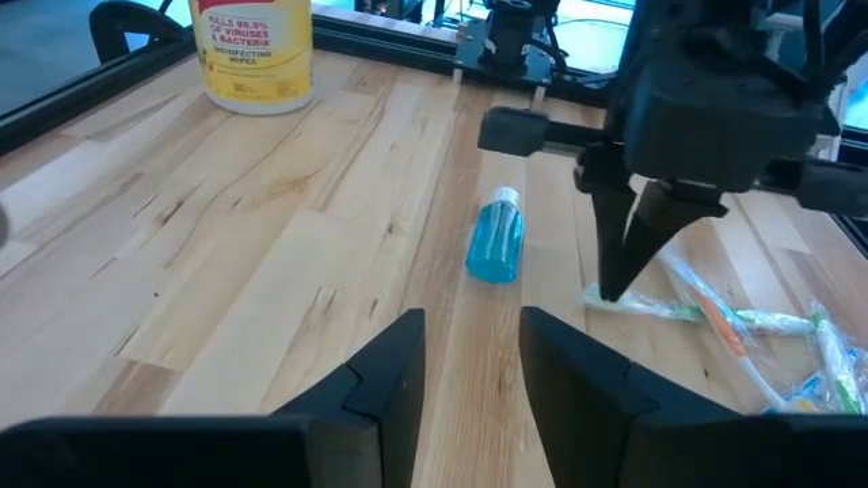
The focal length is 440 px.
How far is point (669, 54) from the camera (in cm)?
18.3
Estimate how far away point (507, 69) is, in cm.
55.3
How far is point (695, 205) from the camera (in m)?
0.213
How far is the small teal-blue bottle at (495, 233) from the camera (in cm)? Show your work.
Actual size ~ 3.8 cm
Edge pixels: (472, 230), (523, 238)
Size in pixels = sqrt((523 - 472)**2 + (238 - 230)**2) = 52 px
Depth = focal length * actual size / size in pixels = 440 * 3.8 / 52 = 32.2 cm
